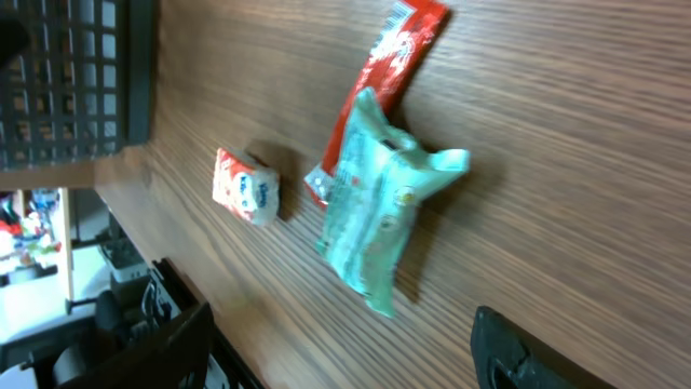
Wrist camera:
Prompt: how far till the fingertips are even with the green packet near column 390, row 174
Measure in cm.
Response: 9.5

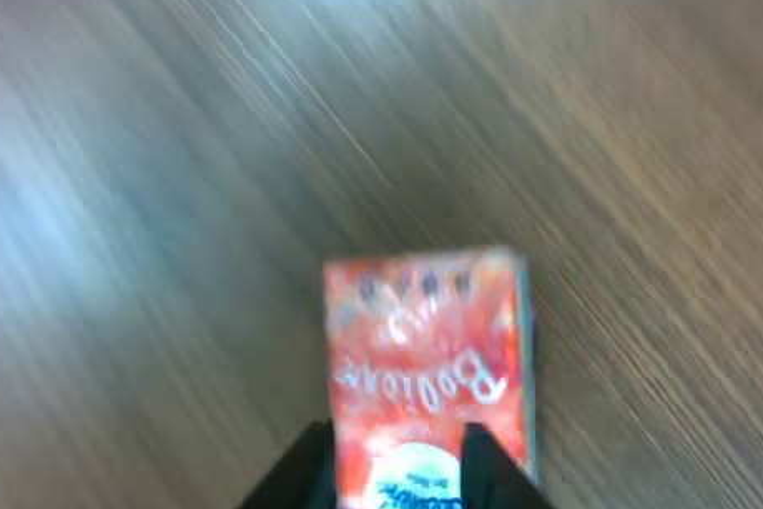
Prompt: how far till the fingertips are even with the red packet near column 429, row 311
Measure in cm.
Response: 4.0

